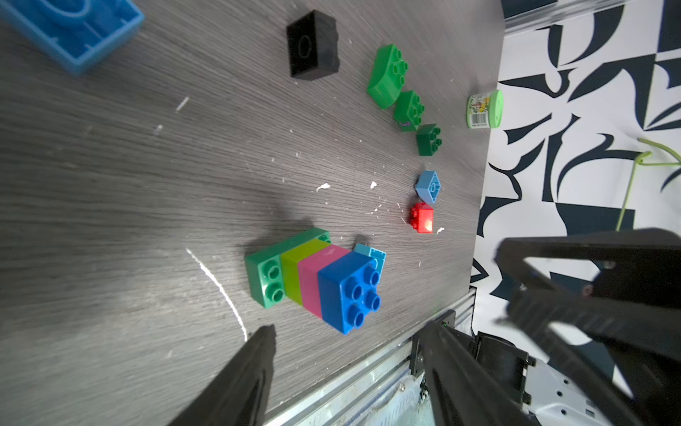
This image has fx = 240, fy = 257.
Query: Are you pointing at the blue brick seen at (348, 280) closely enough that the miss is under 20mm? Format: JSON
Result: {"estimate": true}
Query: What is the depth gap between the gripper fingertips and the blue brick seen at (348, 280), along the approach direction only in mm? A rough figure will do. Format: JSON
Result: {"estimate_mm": 38}
